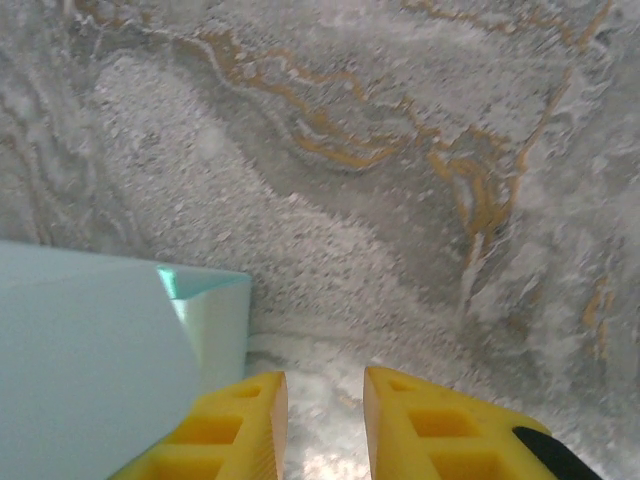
(1) Out of the surface at column 501, row 76 and the surface at column 179, row 134, which is closer in?
1. the surface at column 501, row 76
2. the surface at column 179, row 134
Solution: 1
(2) Say the depth of the surface at column 358, row 303.
1. 4.8 inches
2. 1.2 inches
3. 3.1 inches
4. 1.9 inches
Solution: 1
(3) Give the depth of the surface at column 579, row 404 relative to the camera.
1. 8.2 inches
2. 4.0 inches
Solution: 2
(4) Please compute the straight-line distance between the surface at column 584, row 187 and the surface at column 511, row 90.
1. 0.7 inches
2. 1.3 inches
3. 0.2 inches
4. 0.3 inches
Solution: 2
(5) How far is it from the surface at column 579, row 404 over to the surface at column 358, row 303?
1. 1.7 inches
2. 2.5 inches
Solution: 2
